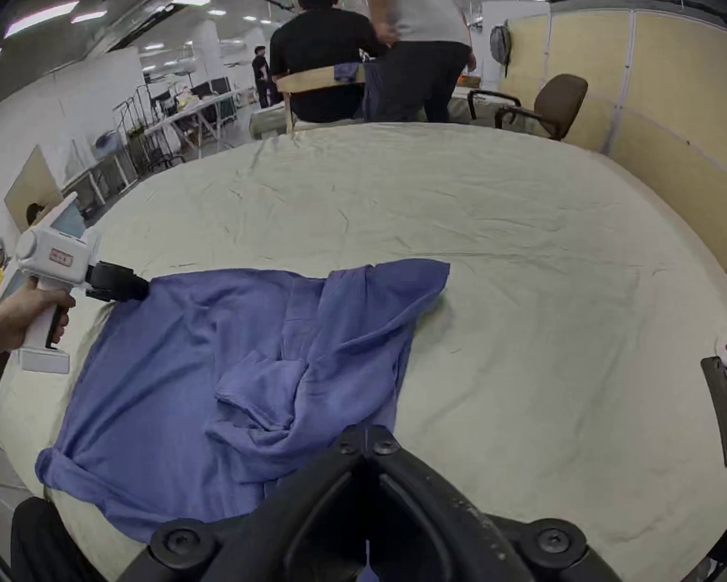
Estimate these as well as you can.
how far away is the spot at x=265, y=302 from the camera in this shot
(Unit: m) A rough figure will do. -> about 0.27 m
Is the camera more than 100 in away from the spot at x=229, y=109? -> yes
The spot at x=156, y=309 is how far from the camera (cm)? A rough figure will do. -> about 29 cm
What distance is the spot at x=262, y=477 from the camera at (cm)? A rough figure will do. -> about 16 cm
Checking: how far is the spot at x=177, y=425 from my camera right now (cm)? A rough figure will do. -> about 19 cm
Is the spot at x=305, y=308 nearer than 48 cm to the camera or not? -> yes
